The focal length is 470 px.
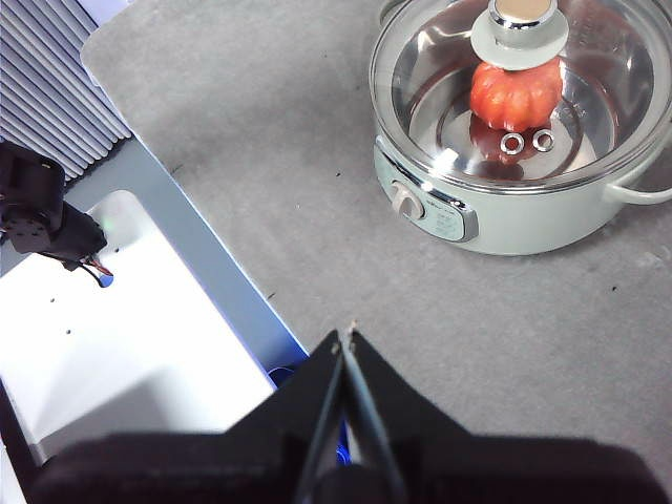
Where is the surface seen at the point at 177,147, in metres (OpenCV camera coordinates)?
(-0.213, -0.132, 0.609)

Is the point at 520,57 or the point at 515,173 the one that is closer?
the point at 520,57

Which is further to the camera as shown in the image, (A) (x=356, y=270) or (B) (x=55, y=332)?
(B) (x=55, y=332)

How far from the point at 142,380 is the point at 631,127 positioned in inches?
20.43

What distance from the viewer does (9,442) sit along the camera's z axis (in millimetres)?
364

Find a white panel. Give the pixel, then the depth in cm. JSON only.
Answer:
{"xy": [117, 316], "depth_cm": 53.9}

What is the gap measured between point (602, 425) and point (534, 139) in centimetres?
25.5

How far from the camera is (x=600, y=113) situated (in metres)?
0.455

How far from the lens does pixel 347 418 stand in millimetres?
116

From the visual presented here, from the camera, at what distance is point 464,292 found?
46.1 centimetres

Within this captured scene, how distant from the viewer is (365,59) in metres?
0.605

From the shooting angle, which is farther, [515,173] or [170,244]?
[170,244]

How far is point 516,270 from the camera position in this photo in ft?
1.504

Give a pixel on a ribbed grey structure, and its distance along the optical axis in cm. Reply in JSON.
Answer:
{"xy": [48, 74], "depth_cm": 133.4}

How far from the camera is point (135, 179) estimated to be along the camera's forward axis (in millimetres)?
1576

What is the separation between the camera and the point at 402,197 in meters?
0.407

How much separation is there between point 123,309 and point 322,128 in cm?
31.4

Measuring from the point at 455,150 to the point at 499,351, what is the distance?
0.687 feet

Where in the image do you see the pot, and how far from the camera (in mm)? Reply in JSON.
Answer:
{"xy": [513, 226], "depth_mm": 385}

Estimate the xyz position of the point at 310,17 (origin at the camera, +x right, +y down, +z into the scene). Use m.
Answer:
(-0.047, -0.321, 0.655)
